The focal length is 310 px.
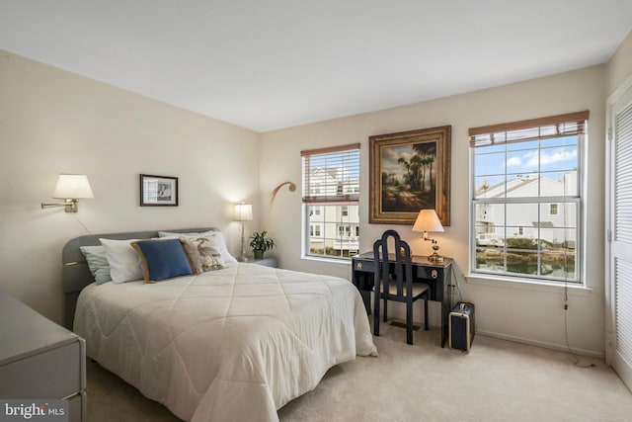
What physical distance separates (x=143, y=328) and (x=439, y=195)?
3023mm

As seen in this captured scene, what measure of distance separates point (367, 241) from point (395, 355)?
151cm

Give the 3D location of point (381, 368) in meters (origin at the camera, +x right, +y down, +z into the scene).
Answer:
(0.54, 1.28, 2.53)

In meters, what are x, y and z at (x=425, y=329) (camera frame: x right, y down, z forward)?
(1.19, 1.29, 3.38)

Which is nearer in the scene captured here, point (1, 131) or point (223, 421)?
point (223, 421)

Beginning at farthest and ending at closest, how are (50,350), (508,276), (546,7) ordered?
(508,276)
(546,7)
(50,350)

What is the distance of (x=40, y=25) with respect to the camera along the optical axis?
213cm

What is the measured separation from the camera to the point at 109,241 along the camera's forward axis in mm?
2814

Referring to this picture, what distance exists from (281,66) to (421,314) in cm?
303

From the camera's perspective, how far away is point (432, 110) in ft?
11.6

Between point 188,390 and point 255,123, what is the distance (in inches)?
139

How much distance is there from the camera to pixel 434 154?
351 cm

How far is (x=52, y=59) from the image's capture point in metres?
2.61

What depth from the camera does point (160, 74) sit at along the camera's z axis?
2.87 meters

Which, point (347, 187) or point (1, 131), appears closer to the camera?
point (1, 131)

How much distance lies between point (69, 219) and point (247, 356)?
2.35m

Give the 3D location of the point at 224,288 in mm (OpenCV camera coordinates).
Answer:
(-732, 617, 2482)

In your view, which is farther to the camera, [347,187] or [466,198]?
[347,187]

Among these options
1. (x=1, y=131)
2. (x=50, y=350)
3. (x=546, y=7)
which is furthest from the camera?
(x=1, y=131)

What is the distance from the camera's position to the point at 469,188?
333 cm

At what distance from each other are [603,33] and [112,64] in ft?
12.6

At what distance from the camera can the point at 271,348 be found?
1733 mm

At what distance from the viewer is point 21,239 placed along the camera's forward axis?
2.54m
